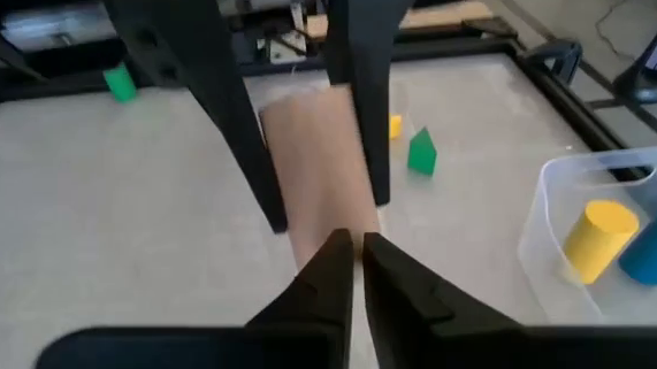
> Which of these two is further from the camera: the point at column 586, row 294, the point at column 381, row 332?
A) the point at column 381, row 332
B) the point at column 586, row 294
B
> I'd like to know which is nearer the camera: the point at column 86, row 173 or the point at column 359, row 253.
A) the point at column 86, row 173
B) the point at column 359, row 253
B
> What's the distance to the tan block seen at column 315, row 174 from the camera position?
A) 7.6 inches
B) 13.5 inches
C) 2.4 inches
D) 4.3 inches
D
